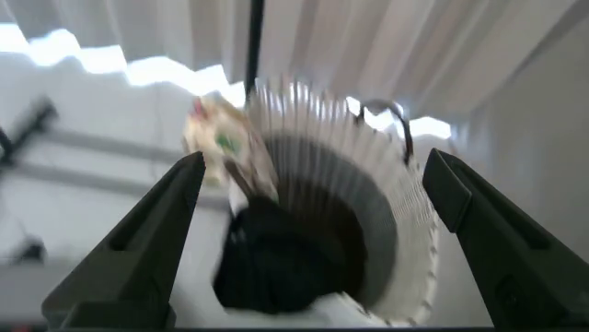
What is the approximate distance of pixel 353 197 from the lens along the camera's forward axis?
0.769 meters

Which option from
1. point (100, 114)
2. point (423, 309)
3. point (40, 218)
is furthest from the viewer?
point (100, 114)

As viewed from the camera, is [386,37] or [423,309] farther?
[386,37]

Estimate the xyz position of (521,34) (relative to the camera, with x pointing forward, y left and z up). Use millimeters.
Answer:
(1029, -795, 448)

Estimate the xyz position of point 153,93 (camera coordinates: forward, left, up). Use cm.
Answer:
(116.6, 55.2, 27.5)

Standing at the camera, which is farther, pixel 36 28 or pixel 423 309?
pixel 36 28

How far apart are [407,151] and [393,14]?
2.390 feet

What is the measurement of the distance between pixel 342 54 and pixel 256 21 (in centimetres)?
70.8

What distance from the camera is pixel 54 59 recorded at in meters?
1.170

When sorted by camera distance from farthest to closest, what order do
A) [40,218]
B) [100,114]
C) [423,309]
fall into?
[100,114], [40,218], [423,309]

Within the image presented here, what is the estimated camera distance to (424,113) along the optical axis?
138.2cm

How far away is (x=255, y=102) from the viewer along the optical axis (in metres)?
0.626

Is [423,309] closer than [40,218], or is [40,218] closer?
[423,309]

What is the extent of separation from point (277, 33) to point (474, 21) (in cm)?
70.4

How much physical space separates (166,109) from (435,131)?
3.845 ft

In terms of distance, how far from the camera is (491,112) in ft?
3.770

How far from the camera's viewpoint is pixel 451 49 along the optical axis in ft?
3.725

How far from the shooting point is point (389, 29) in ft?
3.634

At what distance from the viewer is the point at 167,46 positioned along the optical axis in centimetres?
121.7

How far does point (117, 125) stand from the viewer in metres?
1.051

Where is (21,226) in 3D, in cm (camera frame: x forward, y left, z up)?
(79.8, 74.2, -17.2)

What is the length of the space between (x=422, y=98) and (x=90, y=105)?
134.3 cm

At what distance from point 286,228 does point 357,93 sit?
1060mm
